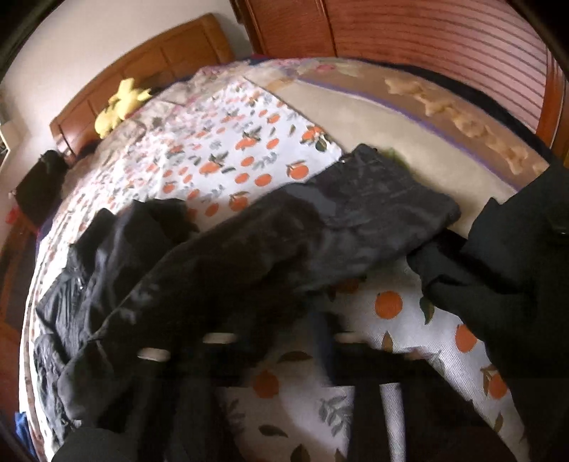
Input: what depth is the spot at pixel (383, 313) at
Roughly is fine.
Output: roughly 0.14 m
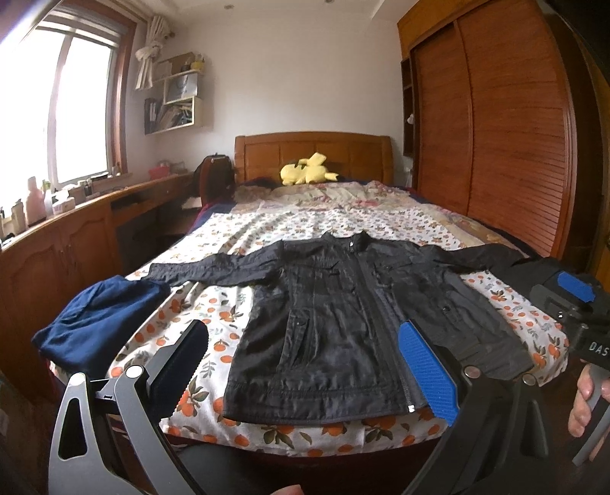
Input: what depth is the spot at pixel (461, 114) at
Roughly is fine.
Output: roughly 1.01 m
